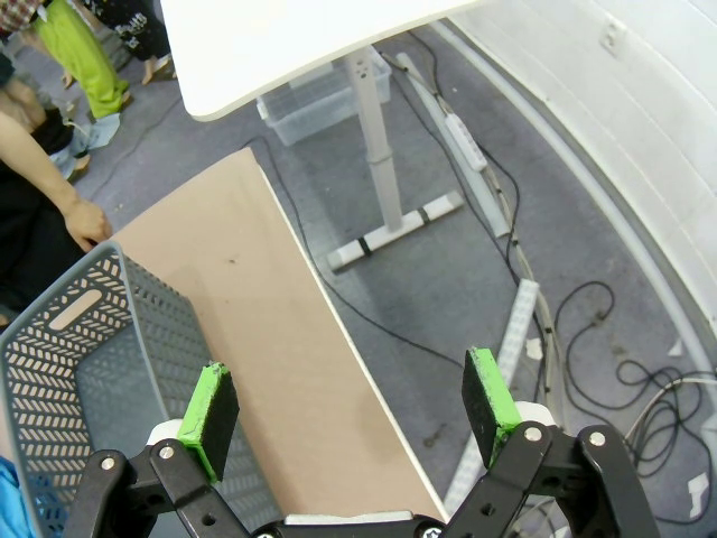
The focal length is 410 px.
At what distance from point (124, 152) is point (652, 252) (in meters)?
2.512

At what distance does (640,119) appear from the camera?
3.386 ft

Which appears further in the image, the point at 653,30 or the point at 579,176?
the point at 579,176

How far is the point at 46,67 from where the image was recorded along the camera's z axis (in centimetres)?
263.1

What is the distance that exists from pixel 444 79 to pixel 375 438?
1.785 m

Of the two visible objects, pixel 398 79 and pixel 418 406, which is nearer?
pixel 418 406

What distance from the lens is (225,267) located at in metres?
0.468

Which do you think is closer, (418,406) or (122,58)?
(418,406)

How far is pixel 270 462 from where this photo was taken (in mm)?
373

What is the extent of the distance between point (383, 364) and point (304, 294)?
2.977 ft

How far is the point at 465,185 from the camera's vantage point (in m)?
1.506

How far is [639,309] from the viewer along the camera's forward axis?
3.960 ft

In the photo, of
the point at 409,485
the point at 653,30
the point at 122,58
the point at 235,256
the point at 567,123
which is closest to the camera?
the point at 409,485

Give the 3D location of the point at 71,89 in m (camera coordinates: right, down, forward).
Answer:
(-2.231, -1.428, 2.294)

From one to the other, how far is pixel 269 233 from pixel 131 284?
19.4cm

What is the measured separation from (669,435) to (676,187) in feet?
2.719

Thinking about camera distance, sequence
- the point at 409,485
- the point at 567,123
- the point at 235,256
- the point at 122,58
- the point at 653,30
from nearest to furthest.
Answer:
1. the point at 409,485
2. the point at 235,256
3. the point at 653,30
4. the point at 567,123
5. the point at 122,58

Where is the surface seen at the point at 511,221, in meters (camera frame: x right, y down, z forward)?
(0.541, -0.199, 1.408)

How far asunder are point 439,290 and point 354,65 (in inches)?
33.08

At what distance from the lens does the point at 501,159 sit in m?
1.515

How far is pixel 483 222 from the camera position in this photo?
1.450m

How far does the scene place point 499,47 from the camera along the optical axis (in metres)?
1.530

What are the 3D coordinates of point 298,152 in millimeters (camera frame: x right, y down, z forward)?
(-275, -525, 1668)
